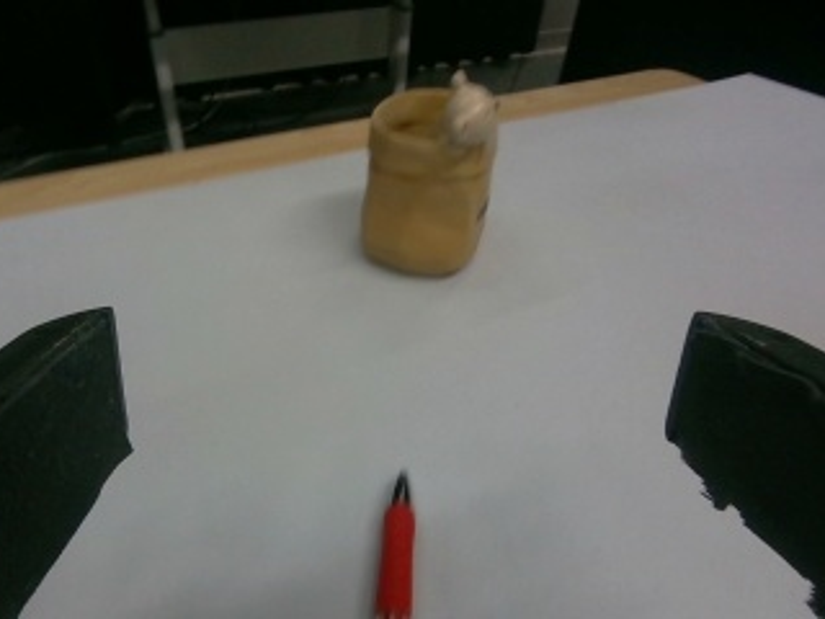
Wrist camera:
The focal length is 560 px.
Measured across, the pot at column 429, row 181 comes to 65 millimeters.
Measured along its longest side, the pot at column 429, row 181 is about 110 millimeters.
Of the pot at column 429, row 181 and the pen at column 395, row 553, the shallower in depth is the pen.
